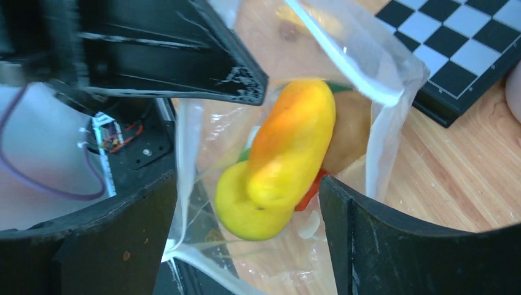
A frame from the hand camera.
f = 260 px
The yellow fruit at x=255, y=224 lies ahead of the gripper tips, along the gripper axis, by 14 millimeters.
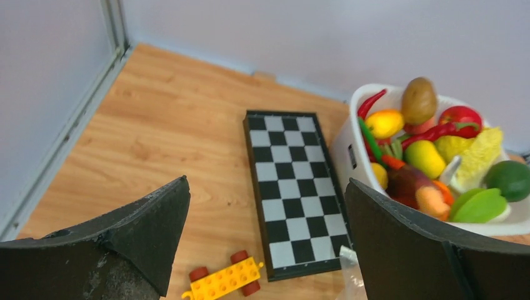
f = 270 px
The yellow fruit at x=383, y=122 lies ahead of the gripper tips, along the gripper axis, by 268 millimeters.
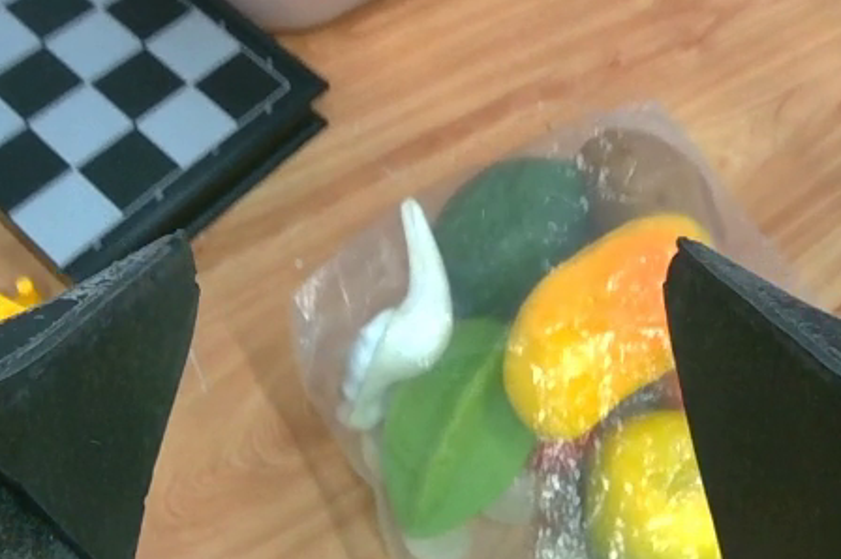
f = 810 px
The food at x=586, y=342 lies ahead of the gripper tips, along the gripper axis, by 66 millimeters.
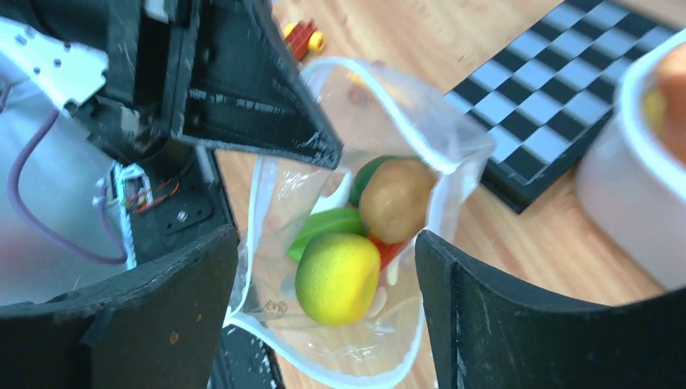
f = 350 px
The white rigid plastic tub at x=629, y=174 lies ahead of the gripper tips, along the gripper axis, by 114 millimeters.
